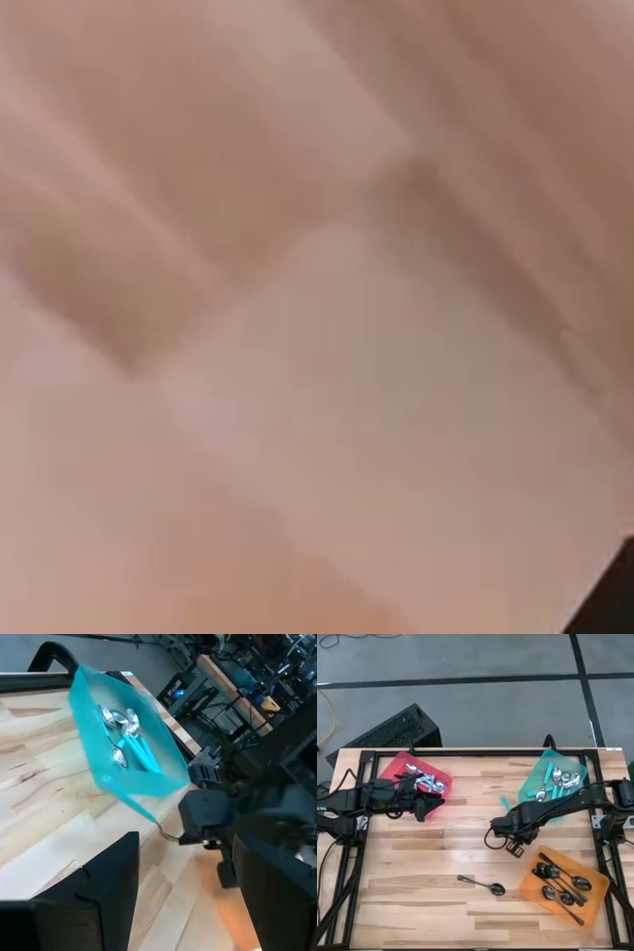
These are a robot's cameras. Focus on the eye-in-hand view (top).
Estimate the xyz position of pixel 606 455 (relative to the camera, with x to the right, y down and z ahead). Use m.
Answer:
(0.037, 0.018, 0.135)

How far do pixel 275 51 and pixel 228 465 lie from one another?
0.050 meters

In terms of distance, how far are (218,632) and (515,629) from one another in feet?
0.130

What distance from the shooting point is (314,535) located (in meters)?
0.141

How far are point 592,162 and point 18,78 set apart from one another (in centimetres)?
6.2

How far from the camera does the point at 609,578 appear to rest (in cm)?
8.8

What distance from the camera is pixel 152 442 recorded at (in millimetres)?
138

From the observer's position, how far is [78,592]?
0.146 metres

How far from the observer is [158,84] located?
12.3 cm

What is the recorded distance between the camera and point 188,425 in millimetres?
137

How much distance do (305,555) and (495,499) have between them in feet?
0.084

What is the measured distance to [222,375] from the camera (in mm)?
134

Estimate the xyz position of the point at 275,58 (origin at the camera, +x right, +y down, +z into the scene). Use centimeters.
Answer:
(-0.4, -2.7, 12.1)

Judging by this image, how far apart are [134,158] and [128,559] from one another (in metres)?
0.051

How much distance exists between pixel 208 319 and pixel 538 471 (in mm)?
45

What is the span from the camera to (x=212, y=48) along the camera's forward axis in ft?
0.398

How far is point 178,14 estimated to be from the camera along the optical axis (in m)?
0.121

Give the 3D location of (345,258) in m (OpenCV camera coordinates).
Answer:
(0.004, -0.007, 0.128)
